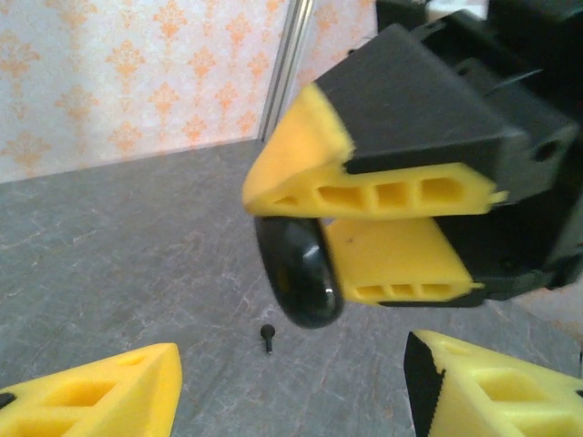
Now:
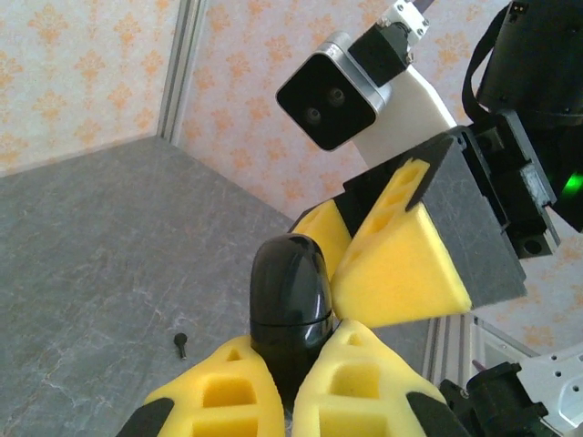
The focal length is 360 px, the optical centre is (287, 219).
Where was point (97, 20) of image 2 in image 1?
[212, 18]
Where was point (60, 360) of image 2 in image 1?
[143, 332]
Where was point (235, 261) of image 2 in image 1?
hidden
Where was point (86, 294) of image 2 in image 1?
[176, 272]
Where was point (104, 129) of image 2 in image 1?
[209, 128]
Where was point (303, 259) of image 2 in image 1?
moved
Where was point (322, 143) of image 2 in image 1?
moved
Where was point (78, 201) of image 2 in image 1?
[179, 188]
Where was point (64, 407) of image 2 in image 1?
hidden
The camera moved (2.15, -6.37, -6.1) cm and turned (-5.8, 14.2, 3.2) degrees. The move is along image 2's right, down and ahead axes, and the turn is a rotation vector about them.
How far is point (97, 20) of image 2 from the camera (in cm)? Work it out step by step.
In image 1: (212, 18)
Lens distortion: small
With the camera's turn undone = (212, 18) rotated by (5.8, -14.2, -3.2) degrees = (88, -48)
Parallax in y = -48 − 20 = -68 px
Pixels from centre = -48 − 219 = -267 px
Depth = (focal length × move down − pixels from centre × move ahead) ÷ parallax = (360 × (-6.37) − (-267) × (-6.1)) ÷ (-68) = (-2293.2 − 1628.7) ÷ (-68) = -3921.9 ÷ (-68) = 57.7 cm
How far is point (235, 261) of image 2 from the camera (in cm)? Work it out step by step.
In image 1: hidden, so can't triangulate
Estimated depth ≈ 59.9 cm
